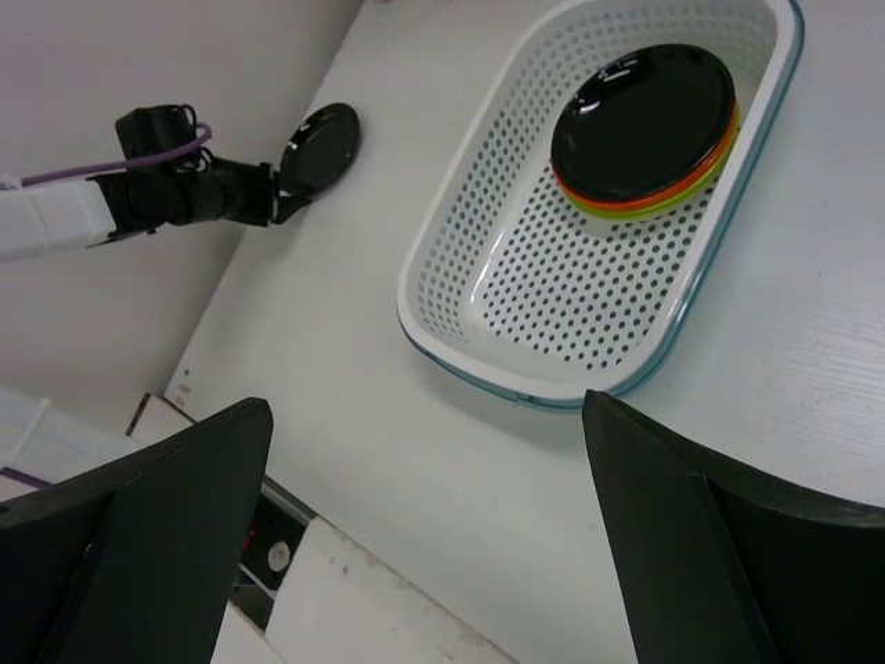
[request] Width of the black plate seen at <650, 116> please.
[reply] 14.9 cm.
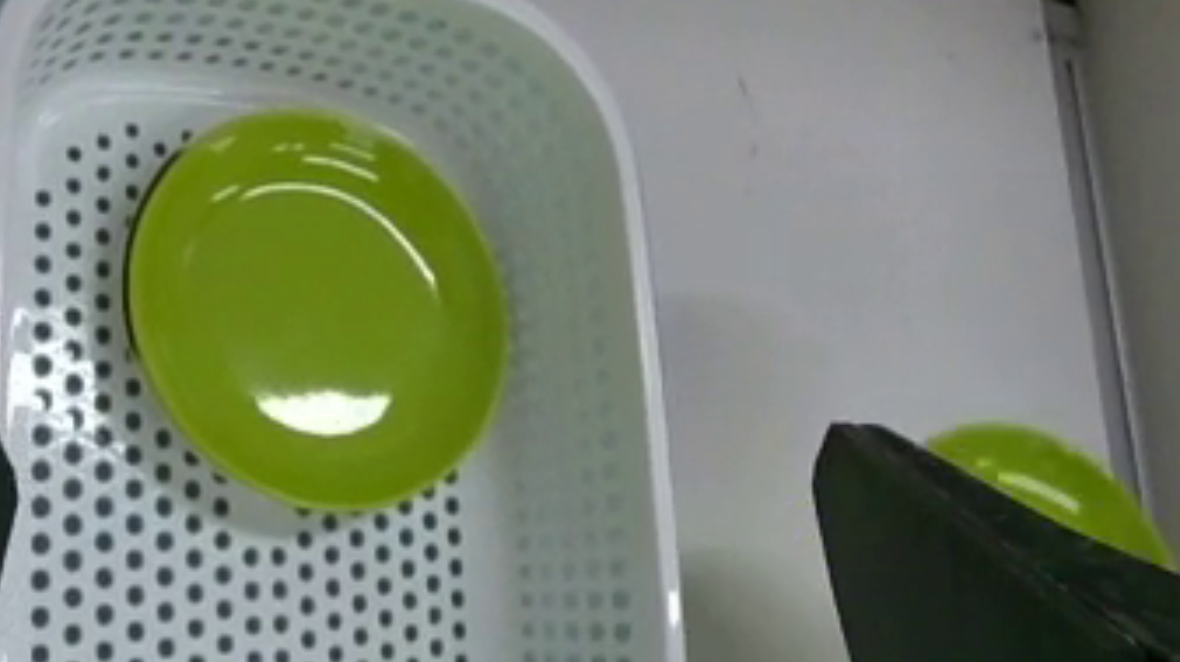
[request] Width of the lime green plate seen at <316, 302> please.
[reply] 14.8 cm.
